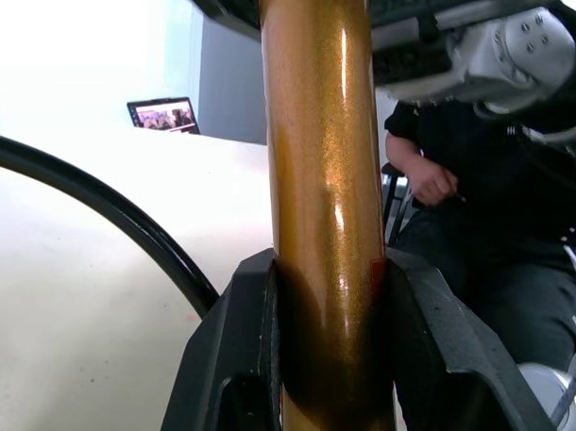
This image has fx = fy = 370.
- am i right that the point at (32, 394) is further from camera than the point at (291, 106)
Answer yes or no.
- Yes
- Given the point at (551, 240) and the point at (407, 423), return the one farther from the camera. Use a full sentence.
- Out of the point at (551, 240) and the point at (407, 423), the one further from the camera is the point at (551, 240).
- Quick one: depth of the point at (352, 300) in cm? No need to be exact. Use a full sentence.
- The z-distance from the camera to the point at (352, 300) is 8 centimetres.
- the depth at the point at (249, 317) in cm? No need to be exact. Use a full sentence.
- The point at (249, 317) is at a depth of 7 centimetres.
- What depth does the camera see the point at (386, 289) at in cm? No need to be exact. Use a full sentence.
- The point at (386, 289) has a depth from the camera of 8 centimetres.
